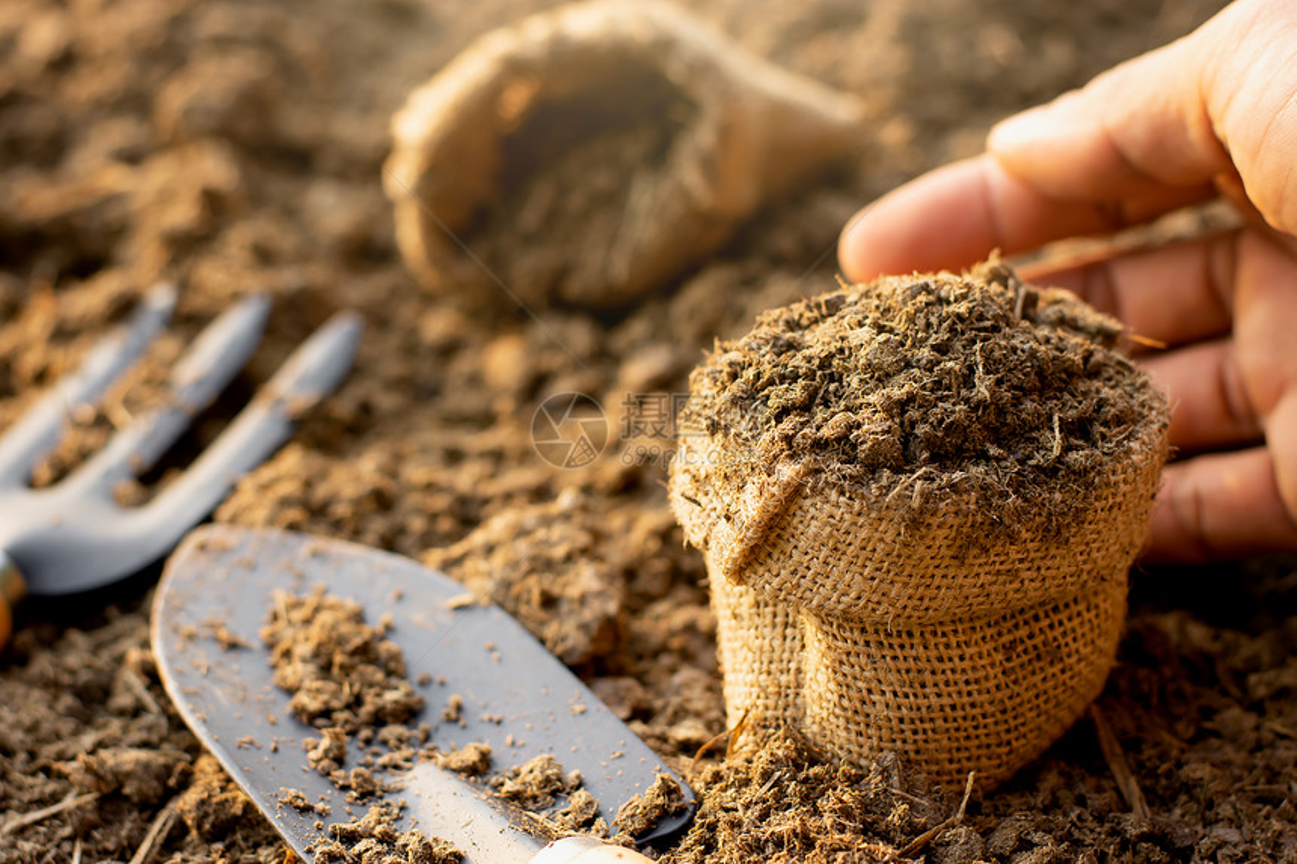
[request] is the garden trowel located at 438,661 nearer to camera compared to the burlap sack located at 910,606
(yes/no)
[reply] No
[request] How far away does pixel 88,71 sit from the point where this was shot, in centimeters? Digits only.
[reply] 41.4
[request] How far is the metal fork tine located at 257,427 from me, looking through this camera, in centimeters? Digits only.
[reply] 30.3
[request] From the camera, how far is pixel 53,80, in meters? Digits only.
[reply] 0.413
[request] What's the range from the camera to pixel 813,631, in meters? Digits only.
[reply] 0.210
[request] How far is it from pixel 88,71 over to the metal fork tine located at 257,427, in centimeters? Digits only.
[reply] 18.2
